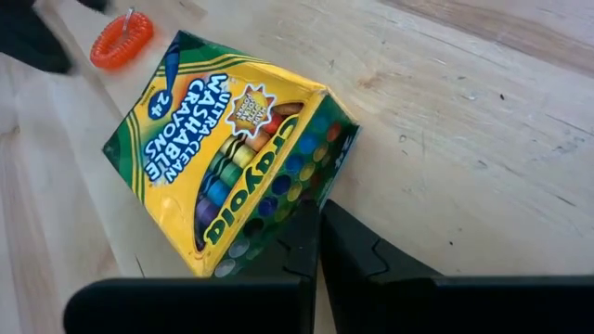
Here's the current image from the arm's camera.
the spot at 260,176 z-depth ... 3.5 in
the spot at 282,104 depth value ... 3.7 in
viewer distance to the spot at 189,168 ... 4.1 in
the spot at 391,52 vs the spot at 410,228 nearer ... the spot at 410,228
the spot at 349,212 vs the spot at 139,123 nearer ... the spot at 349,212
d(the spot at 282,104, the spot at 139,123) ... 2.7 in
